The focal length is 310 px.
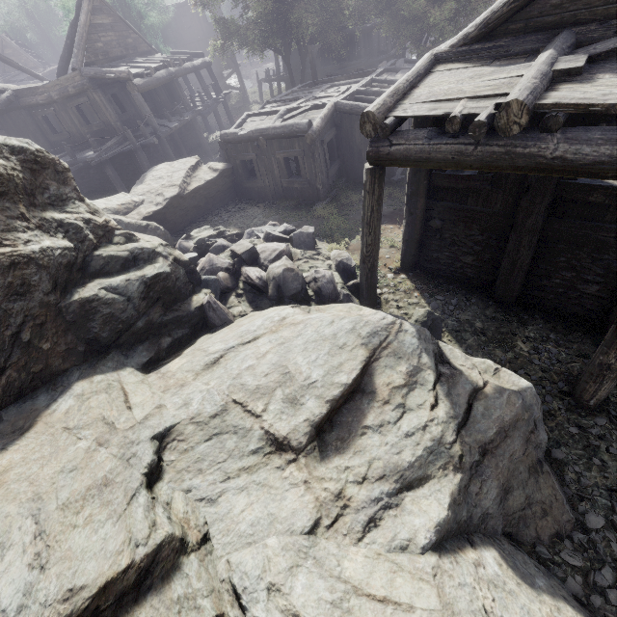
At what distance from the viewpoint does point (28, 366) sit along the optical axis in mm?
4652

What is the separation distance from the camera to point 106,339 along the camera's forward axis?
588 centimetres

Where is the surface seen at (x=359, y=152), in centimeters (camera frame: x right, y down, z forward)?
(222, -683, 1354)

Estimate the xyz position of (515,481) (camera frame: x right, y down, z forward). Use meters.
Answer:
(3.05, 2.55, 4.55)

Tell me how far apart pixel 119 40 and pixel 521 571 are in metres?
27.3

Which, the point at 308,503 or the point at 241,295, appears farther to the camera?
the point at 241,295

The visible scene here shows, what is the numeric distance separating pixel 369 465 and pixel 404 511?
0.64 m

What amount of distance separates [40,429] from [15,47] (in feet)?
163

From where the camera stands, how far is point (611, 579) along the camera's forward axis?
12.9 ft

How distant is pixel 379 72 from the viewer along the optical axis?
15938 millimetres

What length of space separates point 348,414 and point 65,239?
5.94 metres

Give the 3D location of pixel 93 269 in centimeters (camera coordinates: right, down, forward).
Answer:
(-420, -77, 605)

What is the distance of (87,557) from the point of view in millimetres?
2949

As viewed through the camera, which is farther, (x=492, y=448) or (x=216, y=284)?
(x=216, y=284)

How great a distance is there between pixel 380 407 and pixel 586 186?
17.7ft

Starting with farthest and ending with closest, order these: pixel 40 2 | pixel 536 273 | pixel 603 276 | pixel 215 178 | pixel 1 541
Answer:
1. pixel 40 2
2. pixel 215 178
3. pixel 536 273
4. pixel 603 276
5. pixel 1 541

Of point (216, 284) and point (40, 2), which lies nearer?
point (216, 284)

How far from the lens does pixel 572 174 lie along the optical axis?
13.1 ft

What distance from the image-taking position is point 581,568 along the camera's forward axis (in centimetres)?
407

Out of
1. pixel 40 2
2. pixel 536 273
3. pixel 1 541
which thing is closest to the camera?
pixel 1 541

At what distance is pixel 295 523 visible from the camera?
11.9 feet

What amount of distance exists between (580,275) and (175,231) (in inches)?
537

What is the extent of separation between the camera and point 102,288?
225 inches
